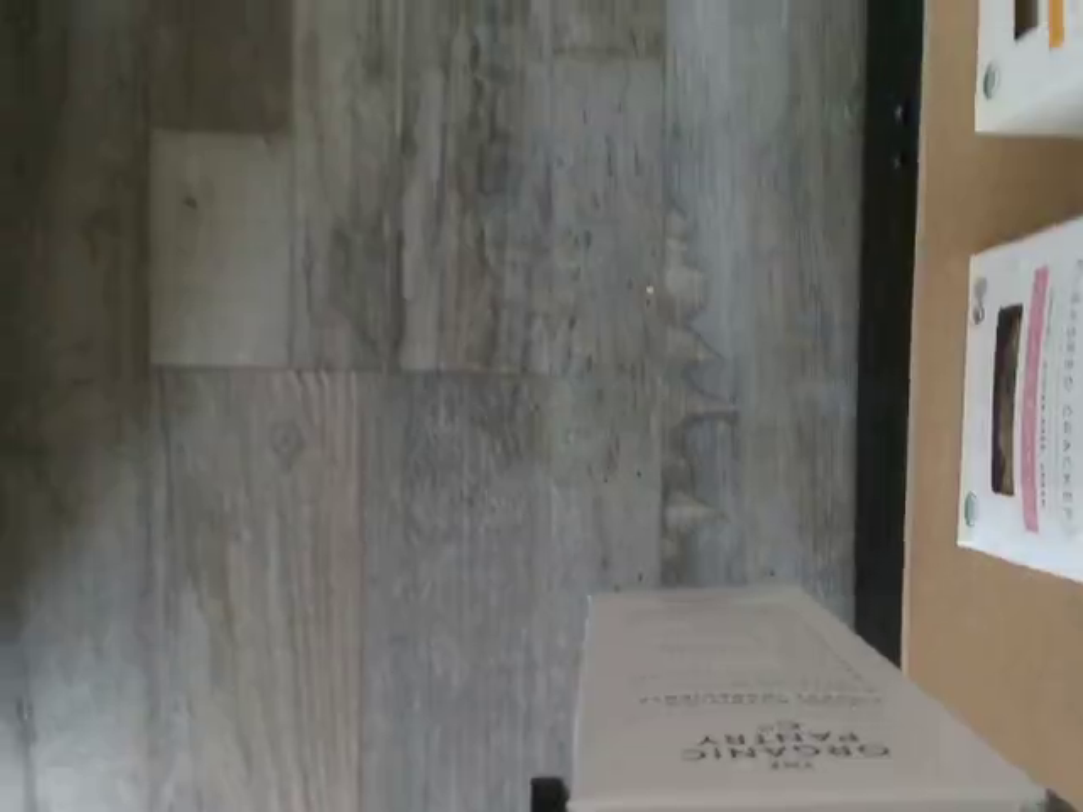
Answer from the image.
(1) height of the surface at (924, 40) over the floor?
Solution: 0.066 m
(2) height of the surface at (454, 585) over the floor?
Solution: 0.000 m
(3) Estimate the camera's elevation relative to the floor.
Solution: 0.485 m
